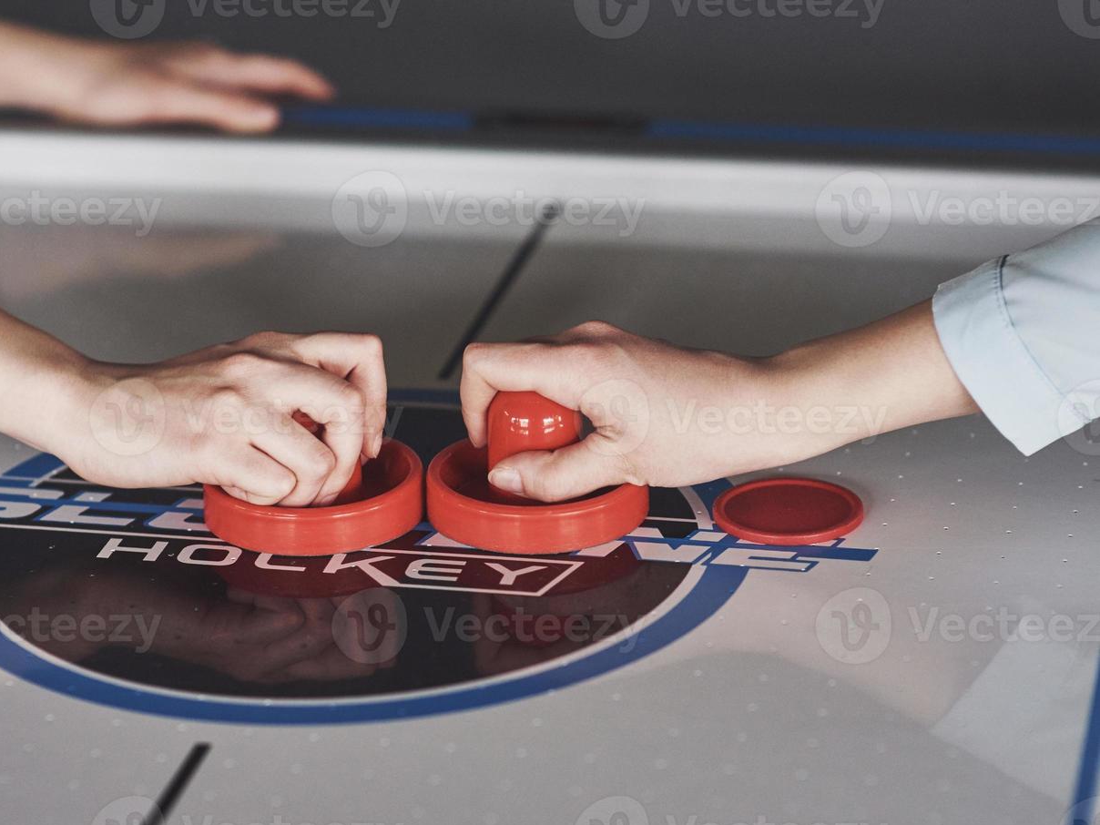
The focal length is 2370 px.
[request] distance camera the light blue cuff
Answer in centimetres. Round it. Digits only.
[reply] 97
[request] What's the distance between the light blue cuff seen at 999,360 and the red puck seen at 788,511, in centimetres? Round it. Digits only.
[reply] 11
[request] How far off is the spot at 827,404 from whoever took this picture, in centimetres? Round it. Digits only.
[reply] 100
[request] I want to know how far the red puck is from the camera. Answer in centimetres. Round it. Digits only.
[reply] 102
